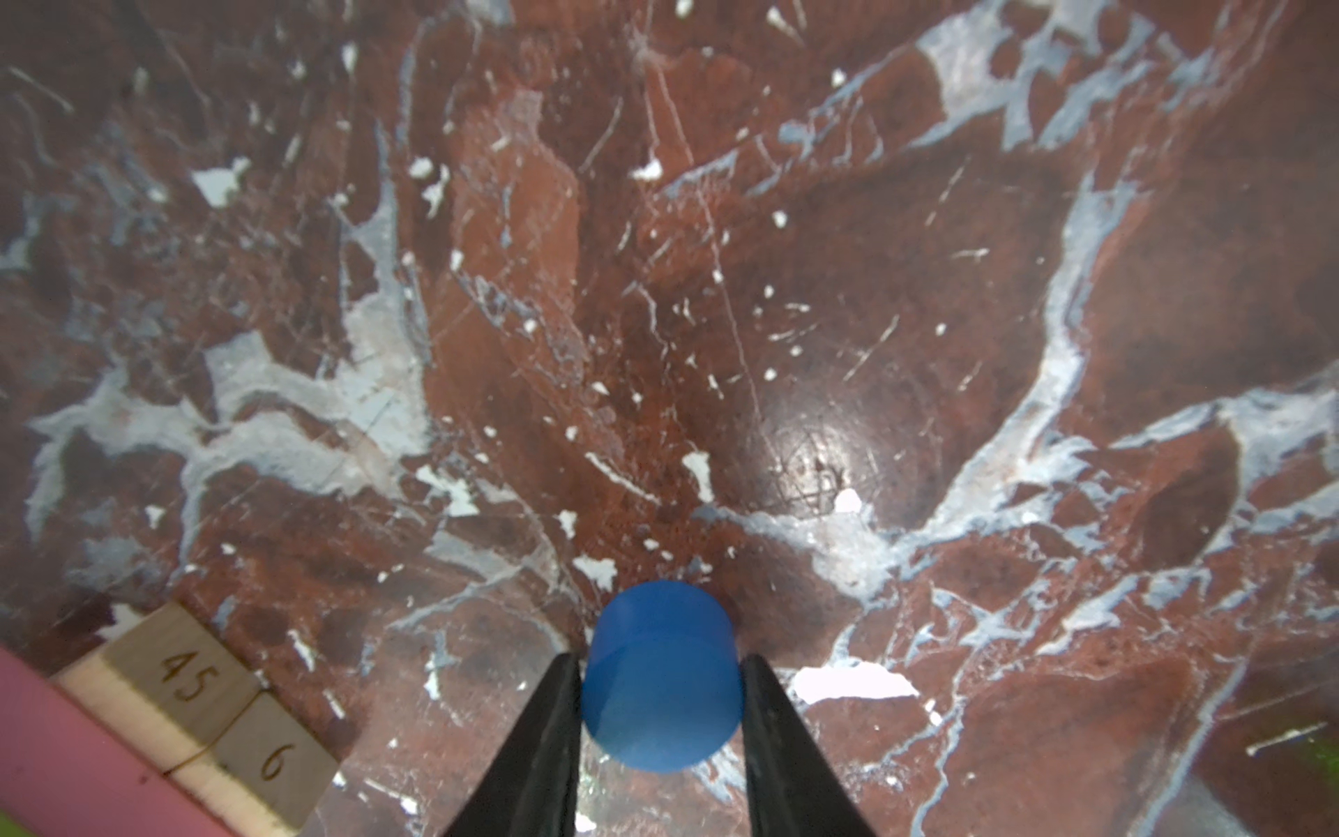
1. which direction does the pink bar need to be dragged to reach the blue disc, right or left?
right
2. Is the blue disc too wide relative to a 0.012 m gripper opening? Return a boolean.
true
